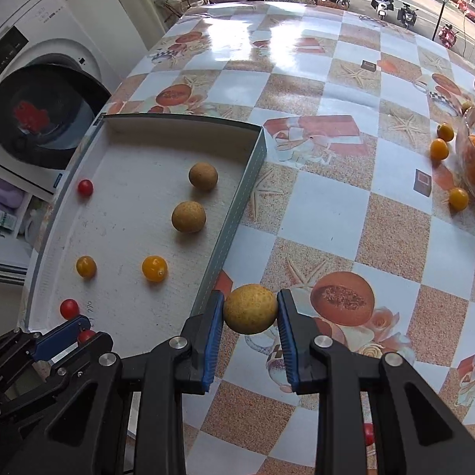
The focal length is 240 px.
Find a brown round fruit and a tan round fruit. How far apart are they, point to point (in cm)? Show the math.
Brown round fruit: at (202, 175), depth ≈ 19.1 cm
Tan round fruit: at (249, 309), depth ≈ 10.6 cm
Gap across the image ≈ 9.4 cm
Depth gap = 19.1 − 10.6 = 8.5 cm
Straight-line distance = √(gap across the image² + depth gap²) = √(9.4² + 8.5²) = 12.7 cm
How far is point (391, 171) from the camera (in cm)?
18.6
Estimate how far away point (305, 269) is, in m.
0.181
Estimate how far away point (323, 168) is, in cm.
19.8
